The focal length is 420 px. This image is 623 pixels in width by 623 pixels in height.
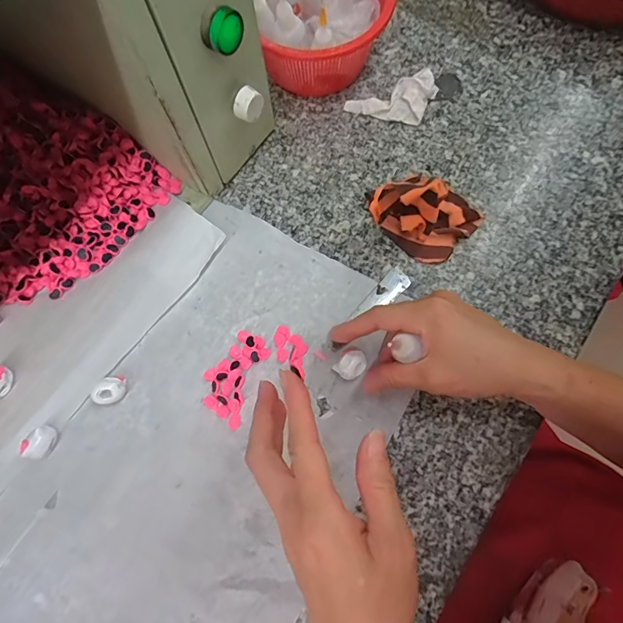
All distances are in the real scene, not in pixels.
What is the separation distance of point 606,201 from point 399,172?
0.195 metres

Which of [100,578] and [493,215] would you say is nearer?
[100,578]

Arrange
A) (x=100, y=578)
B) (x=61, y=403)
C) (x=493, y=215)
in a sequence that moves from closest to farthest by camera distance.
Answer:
(x=100, y=578)
(x=61, y=403)
(x=493, y=215)

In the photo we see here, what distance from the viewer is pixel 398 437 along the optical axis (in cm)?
33.8

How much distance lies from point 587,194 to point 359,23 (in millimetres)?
274

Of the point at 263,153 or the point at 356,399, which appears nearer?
the point at 356,399

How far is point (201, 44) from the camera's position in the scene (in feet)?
0.949

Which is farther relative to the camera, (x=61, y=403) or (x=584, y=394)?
(x=61, y=403)

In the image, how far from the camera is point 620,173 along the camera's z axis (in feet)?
1.326

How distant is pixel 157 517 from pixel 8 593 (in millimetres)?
123

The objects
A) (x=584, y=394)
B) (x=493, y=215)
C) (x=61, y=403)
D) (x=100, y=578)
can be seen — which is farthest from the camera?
(x=493, y=215)

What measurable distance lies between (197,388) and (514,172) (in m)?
0.359

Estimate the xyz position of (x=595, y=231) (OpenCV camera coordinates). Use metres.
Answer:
(0.262, -0.074, 0.387)

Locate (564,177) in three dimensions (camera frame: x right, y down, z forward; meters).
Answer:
(0.244, -0.129, 0.404)

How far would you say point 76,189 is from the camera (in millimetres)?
375

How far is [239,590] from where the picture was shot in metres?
0.306

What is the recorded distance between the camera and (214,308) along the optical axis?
37.6 cm

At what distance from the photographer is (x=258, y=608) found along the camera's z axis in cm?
30.1

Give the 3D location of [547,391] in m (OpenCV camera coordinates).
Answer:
(0.155, 0.052, 0.275)

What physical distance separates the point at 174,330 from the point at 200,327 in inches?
0.91

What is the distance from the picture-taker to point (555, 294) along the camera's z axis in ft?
1.212

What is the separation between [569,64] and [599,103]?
55 millimetres

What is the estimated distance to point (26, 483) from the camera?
1.106ft
